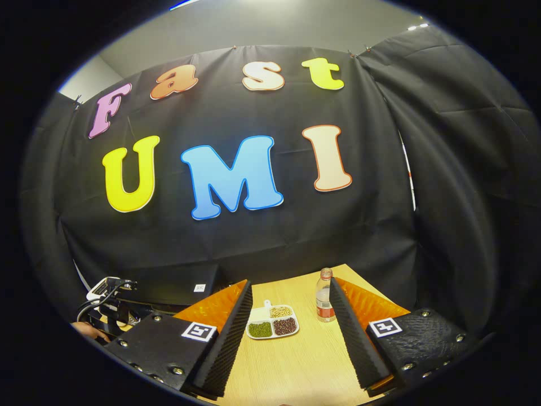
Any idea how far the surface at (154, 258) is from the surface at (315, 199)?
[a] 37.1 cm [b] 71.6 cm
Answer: b
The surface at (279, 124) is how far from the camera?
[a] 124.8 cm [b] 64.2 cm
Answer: b
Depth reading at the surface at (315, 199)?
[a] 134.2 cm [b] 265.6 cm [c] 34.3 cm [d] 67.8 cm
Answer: d
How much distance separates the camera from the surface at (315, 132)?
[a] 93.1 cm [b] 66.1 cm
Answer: b
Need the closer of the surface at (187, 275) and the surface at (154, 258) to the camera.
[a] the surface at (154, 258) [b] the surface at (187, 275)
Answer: b
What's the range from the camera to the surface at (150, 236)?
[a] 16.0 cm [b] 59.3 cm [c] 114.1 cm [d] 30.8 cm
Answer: b
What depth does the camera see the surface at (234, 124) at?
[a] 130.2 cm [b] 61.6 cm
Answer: b
